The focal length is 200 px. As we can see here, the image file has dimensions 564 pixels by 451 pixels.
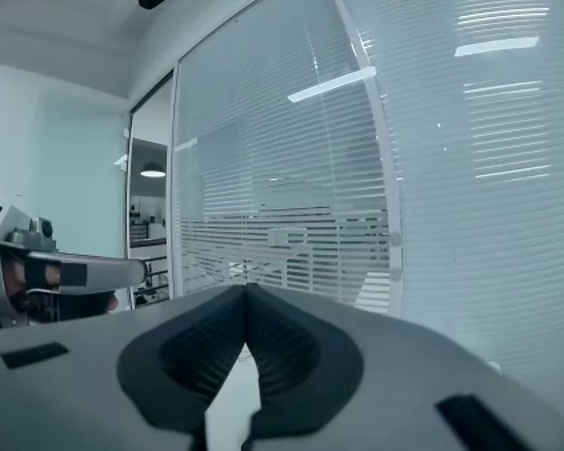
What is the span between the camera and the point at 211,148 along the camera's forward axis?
90.5 centimetres

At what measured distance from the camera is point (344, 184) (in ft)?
2.067

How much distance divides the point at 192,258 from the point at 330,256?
2.356ft

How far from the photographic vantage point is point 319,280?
695mm

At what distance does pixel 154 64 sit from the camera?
1177 millimetres

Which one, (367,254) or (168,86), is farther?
(168,86)

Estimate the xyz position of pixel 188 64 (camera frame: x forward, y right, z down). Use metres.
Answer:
(0.969, -0.587, -1.060)

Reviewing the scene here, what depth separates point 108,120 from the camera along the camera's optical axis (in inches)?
51.61

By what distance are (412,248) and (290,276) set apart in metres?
0.408

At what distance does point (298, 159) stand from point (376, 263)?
1.393 feet

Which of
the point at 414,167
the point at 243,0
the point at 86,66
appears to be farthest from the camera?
the point at 86,66

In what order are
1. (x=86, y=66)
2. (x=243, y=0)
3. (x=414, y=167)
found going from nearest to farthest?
(x=414, y=167) < (x=243, y=0) < (x=86, y=66)

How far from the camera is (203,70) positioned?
0.905m

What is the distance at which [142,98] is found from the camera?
1.314 metres

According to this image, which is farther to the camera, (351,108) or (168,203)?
(168,203)

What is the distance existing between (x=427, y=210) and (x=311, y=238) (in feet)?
1.181

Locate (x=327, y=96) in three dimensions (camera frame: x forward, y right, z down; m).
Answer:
(0.620, 0.176, -0.439)

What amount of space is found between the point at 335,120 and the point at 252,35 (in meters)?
0.679

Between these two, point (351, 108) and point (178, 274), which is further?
point (178, 274)

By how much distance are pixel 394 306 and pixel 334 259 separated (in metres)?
0.229

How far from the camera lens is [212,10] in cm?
82.8

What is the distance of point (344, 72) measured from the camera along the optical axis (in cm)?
57.8

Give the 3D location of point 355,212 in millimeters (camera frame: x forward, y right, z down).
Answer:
(622, 226, -35)
